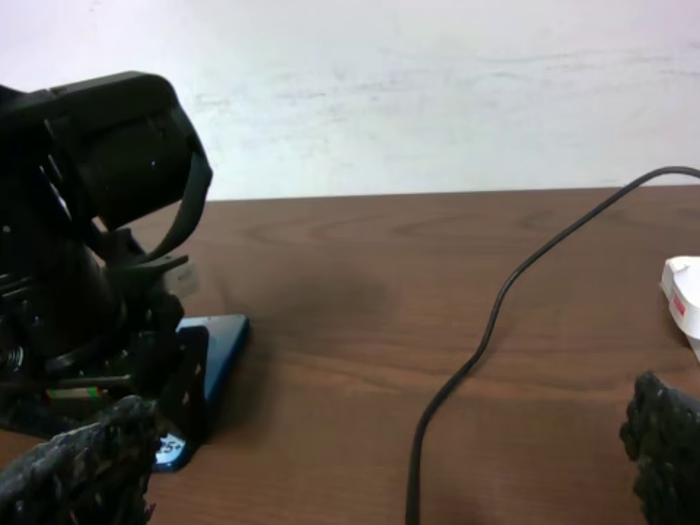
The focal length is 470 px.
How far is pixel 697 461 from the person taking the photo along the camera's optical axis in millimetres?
73

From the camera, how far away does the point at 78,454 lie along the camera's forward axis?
0.246 feet

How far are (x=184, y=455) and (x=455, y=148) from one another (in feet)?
1.449

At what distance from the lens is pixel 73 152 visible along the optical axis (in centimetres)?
21.8

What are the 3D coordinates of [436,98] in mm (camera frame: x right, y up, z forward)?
(103, 193, 550)

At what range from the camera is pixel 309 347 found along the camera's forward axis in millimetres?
392

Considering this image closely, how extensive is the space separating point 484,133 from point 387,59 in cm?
14.3

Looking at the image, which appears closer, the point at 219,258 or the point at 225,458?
the point at 225,458

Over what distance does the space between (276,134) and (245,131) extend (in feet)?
0.149

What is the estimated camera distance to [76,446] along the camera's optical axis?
76 mm

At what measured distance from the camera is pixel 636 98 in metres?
0.488

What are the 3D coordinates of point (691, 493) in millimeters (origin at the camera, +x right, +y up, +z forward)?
(59, -40, 78)

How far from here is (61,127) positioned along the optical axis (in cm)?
21.4

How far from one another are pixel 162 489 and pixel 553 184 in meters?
0.507

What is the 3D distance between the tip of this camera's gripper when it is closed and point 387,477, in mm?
204

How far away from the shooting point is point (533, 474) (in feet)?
0.852

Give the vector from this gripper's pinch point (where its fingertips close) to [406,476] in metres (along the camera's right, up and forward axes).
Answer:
(0.028, -0.091, 0.180)

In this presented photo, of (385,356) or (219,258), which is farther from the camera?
(219,258)

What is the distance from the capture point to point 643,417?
8.6 centimetres

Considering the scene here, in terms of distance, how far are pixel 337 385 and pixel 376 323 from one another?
7.6 cm

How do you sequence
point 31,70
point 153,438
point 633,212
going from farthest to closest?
point 31,70, point 633,212, point 153,438

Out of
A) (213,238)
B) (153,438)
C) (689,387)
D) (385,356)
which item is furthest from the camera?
(213,238)

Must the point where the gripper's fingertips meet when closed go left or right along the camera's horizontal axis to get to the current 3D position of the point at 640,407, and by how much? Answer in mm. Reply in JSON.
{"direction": "right", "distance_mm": 51}

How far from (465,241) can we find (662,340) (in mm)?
214

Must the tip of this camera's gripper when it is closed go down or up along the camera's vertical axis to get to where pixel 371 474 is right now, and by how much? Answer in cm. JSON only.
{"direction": "down", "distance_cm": 9.2}

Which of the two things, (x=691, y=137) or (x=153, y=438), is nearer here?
(x=153, y=438)

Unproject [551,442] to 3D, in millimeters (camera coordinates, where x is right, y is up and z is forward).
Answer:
(120, -107, 274)
